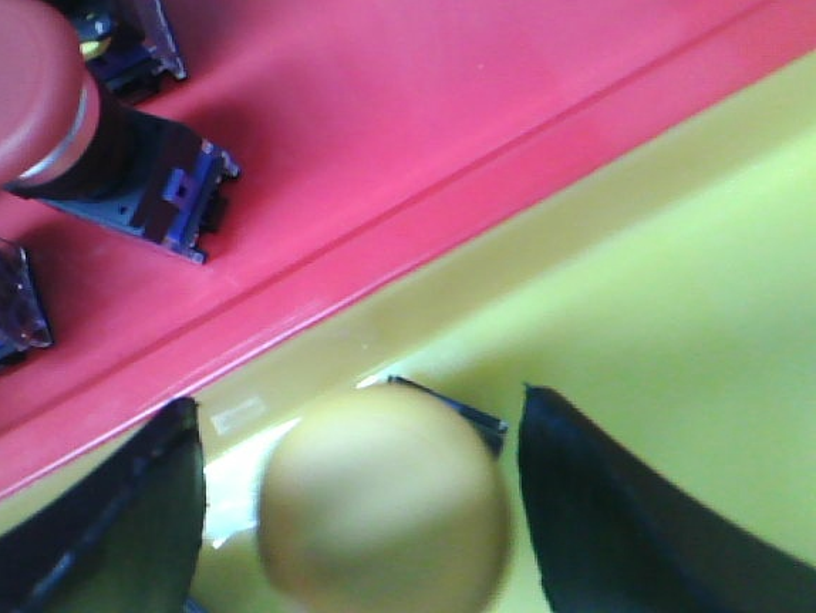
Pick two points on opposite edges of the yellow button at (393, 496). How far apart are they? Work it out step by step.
Actual span ~ 3.7 cm
Edge pixels: (259, 496), (505, 496)
Apparent span = 505 - 259 = 246 px
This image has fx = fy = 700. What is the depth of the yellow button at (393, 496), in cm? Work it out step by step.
Distance = focal length * actual span / apparent span = 700 * 3.7 / 246 = 10.5 cm
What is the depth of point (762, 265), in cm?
17.2
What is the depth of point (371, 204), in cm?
19.2
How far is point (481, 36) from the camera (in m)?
0.198
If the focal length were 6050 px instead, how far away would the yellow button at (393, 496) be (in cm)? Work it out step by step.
Distance = focal length * actual span / apparent span = 6050 * 3.7 / 246 = 91.0 cm
